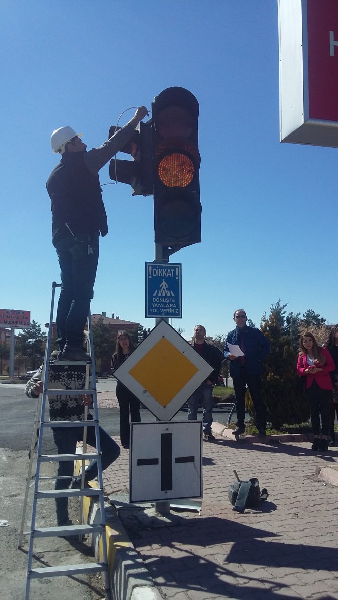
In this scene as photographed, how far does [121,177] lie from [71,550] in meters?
3.47

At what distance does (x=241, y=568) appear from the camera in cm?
338

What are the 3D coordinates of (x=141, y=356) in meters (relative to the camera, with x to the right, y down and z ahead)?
(-0.24, 0.49, 4.34)

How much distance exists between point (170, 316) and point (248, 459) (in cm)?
309

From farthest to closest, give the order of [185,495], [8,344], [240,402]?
[8,344], [240,402], [185,495]

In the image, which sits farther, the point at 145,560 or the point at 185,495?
the point at 185,495

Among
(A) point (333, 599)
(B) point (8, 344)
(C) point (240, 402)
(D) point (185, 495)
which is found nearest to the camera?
(A) point (333, 599)

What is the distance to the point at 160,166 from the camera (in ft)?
15.0

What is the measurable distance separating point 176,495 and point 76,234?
7.94 feet

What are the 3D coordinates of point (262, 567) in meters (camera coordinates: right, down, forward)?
(0.63, 1.81, 3.40)

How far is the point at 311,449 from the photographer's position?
7305 millimetres

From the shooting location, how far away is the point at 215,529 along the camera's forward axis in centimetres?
414

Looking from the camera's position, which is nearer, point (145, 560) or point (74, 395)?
point (145, 560)

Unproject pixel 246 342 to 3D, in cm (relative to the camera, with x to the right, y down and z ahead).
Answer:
(122, 67, 792)

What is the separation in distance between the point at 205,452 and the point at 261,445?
3.31 feet

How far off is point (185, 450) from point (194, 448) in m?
0.08

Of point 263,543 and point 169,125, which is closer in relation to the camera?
point 263,543

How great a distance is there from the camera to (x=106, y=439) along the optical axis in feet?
16.5

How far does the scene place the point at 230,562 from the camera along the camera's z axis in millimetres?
3473

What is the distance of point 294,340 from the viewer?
30.0 m

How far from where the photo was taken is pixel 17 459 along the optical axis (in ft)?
26.2

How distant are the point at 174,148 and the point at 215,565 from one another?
3.41 meters

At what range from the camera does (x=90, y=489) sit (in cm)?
358
